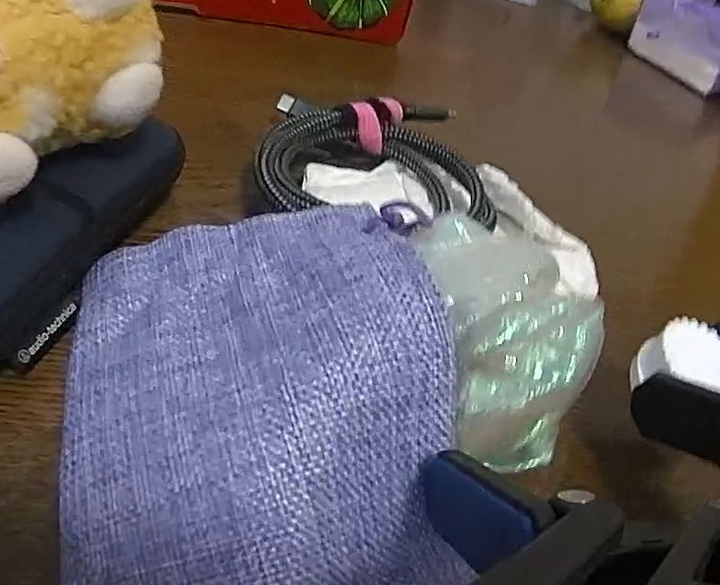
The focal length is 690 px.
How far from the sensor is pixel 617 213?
327mm

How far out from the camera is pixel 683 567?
79 mm

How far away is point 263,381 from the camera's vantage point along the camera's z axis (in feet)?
0.489

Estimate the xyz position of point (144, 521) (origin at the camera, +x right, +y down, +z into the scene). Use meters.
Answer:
(-0.043, 0.047, 0.131)

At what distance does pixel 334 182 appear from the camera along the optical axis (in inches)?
10.30

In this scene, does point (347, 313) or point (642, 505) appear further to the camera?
point (642, 505)

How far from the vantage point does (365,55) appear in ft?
1.327

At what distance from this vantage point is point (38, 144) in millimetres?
170

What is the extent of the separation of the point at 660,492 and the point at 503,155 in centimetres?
19.7

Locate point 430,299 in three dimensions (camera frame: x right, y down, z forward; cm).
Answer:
(1.6, 0.2, 15.4)

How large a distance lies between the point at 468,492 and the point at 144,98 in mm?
140

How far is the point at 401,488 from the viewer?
13.5cm

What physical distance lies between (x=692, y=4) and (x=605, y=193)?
364 mm

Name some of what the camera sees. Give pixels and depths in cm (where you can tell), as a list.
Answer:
- cable (359, 153)
- purple pouch (259, 411): 14.4 cm
- shiny bag (517, 355): 15.3 cm
- white cap (707, 361): 18.2 cm

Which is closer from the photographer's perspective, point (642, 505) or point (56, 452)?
point (56, 452)

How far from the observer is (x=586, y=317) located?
0.169 meters

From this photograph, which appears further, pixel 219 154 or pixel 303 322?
pixel 219 154

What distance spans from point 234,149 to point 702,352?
7.69 inches
